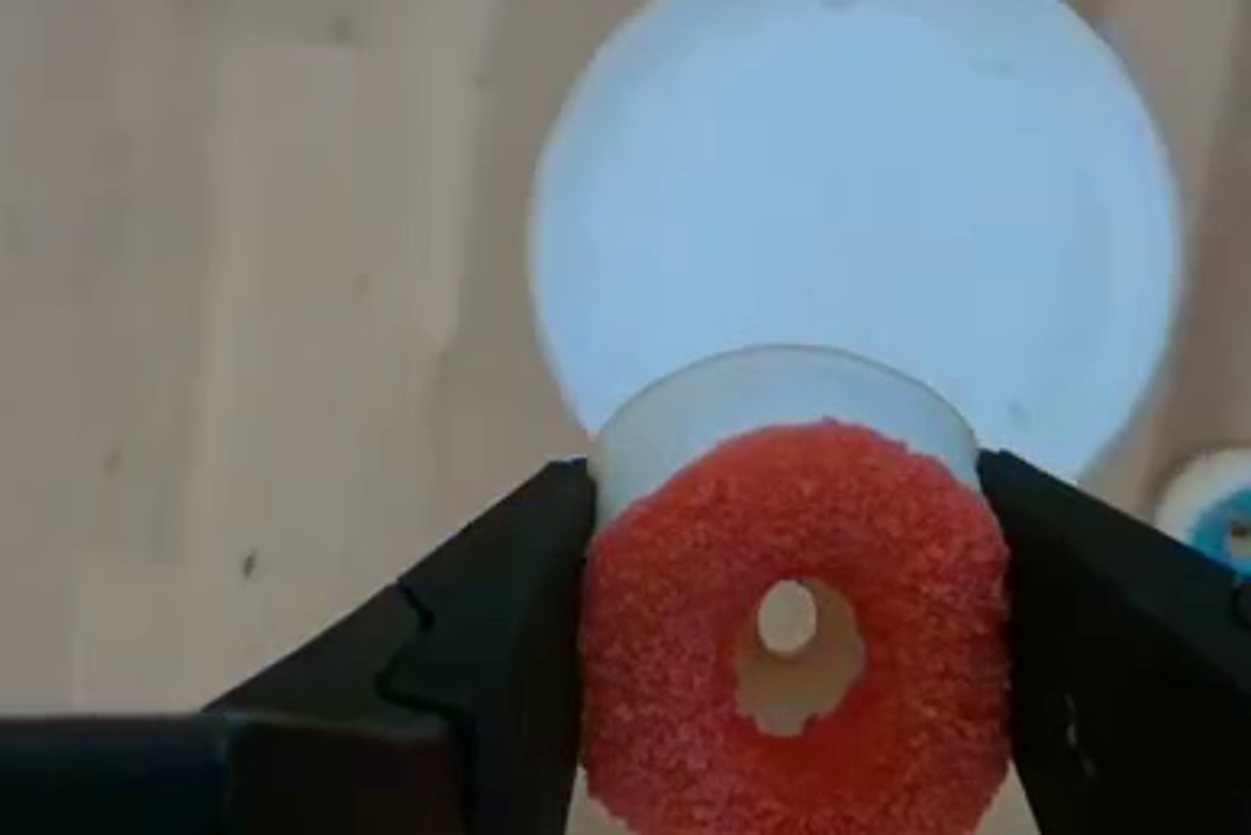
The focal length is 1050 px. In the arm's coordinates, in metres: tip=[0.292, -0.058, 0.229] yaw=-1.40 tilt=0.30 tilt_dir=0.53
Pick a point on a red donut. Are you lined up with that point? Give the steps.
Red donut: at (797, 636)
Spot straight below the gripper: (769, 479)
Gap right in the picture ≈ 0.003 m
Gap up in the picture ≈ -0.010 m
Picture right, in the arm's axes = (cos(yaw), sin(yaw)) = (cos(-1.40), sin(-1.40)) = (0.170, -0.985)
Picture up, in the arm's axes = (-sin(yaw), cos(yaw)) = (0.985, 0.170)
Move = gap right * picture right + gap up * picture up = 0.003 * (0.170, -0.985) + (-0.010) * (0.985, 0.170) = (-0.009, -0.005) m
Goal = tip + move = (0.292, -0.058) + (-0.009, -0.005) = (0.283, -0.063) m
Length of the move = sqrt((-0.009)^2 + (-0.005)^2) = 0.010 m
Lined up (within 0.02 m)? 0.010 < 0.02, so yes
